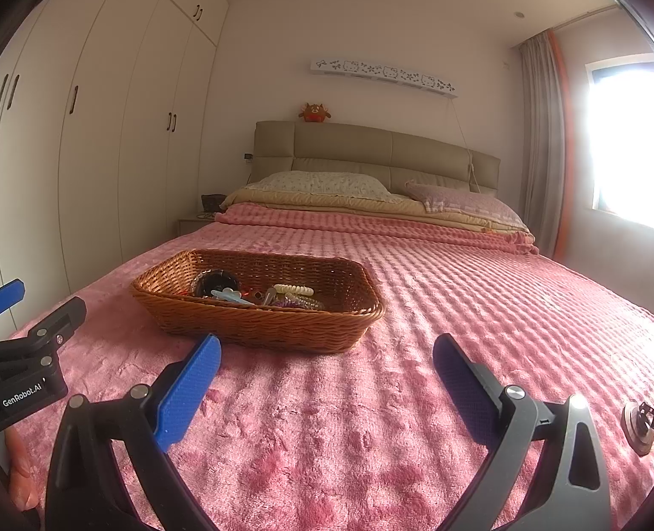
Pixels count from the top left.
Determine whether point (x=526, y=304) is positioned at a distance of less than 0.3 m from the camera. No
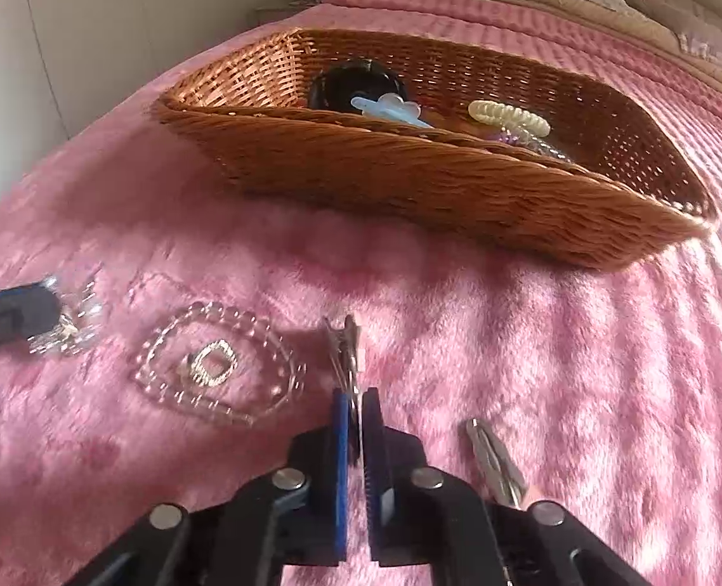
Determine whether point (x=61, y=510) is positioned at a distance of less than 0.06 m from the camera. No
